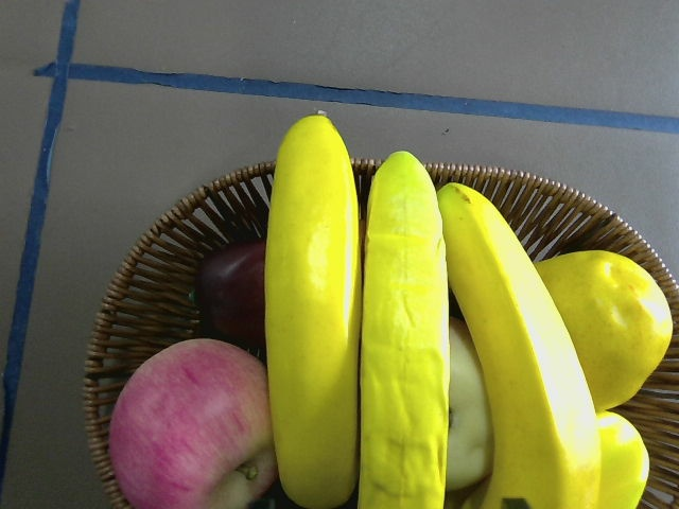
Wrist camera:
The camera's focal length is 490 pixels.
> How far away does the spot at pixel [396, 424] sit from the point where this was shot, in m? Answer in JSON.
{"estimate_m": 0.178}
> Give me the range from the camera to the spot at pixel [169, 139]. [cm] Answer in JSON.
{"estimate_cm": 30.2}
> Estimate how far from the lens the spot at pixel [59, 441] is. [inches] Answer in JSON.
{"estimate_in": 11.3}
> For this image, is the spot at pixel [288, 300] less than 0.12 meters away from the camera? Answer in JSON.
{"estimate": false}
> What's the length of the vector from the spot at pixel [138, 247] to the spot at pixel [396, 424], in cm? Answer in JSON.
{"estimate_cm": 15.8}
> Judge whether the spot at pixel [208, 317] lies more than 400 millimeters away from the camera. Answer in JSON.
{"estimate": false}
